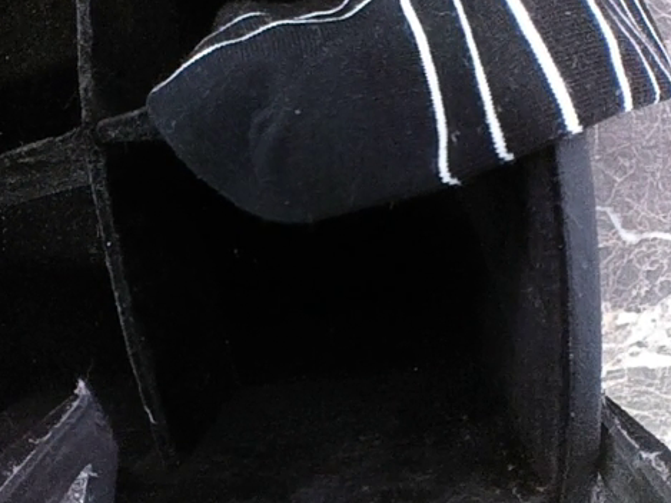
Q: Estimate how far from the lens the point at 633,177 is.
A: 5.2 inches
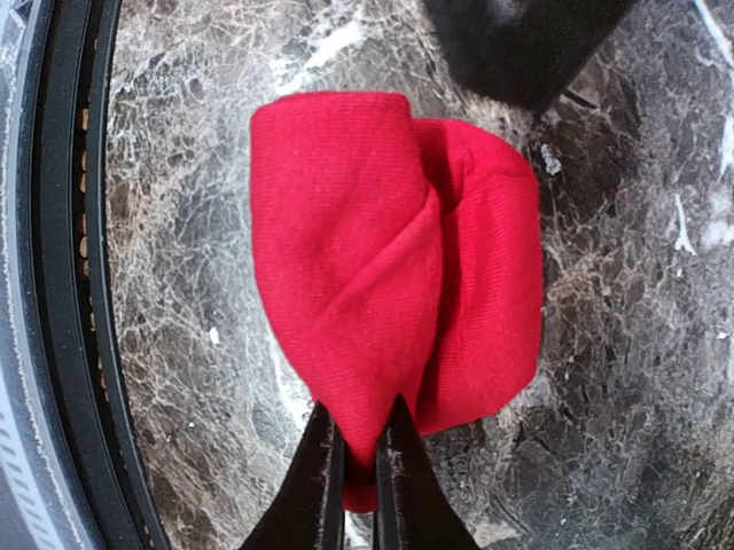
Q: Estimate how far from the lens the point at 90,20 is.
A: 4.3 inches
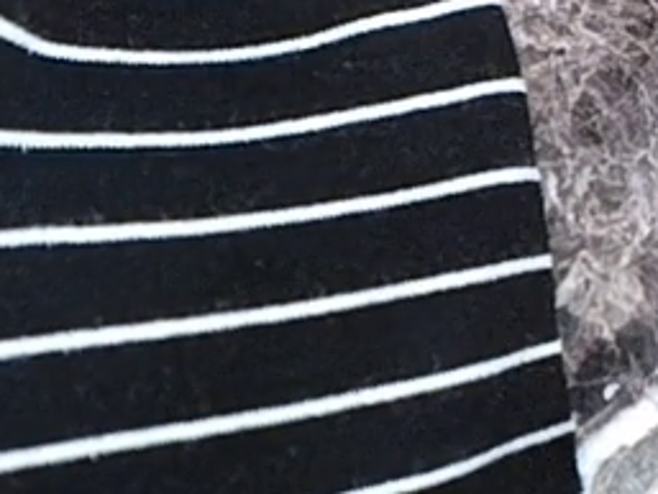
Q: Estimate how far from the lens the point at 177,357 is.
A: 3.7 inches
